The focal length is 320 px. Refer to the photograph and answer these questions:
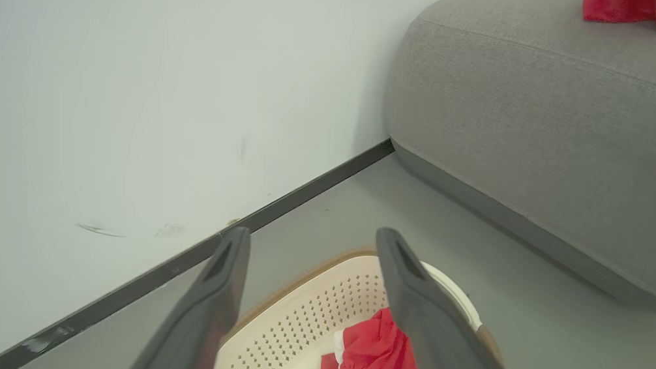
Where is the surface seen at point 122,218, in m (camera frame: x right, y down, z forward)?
(-0.304, 0.051, 0.460)

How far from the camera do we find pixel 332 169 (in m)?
0.685

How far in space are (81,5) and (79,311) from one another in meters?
0.457

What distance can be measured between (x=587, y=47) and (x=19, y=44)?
23.29 inches

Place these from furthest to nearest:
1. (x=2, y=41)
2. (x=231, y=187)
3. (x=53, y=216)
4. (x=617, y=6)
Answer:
(x=231, y=187) > (x=53, y=216) > (x=617, y=6) > (x=2, y=41)

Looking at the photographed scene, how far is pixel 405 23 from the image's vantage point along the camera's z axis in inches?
22.85

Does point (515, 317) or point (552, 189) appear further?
point (515, 317)

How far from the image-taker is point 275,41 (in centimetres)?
45.6

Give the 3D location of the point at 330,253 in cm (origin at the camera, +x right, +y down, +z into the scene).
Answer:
(0.5, 12.5, 57.3)

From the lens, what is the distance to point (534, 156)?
40.5cm

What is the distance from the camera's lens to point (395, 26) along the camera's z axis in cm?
56.9

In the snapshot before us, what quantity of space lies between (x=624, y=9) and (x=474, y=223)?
37.1cm

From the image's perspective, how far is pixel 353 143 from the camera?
2.230ft

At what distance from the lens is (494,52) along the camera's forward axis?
407 mm

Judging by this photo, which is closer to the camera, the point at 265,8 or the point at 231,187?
the point at 265,8

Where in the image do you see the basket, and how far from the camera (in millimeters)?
(293, 319), 396 millimeters

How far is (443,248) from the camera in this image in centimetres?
55.9

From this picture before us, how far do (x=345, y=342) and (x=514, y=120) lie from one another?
349 mm
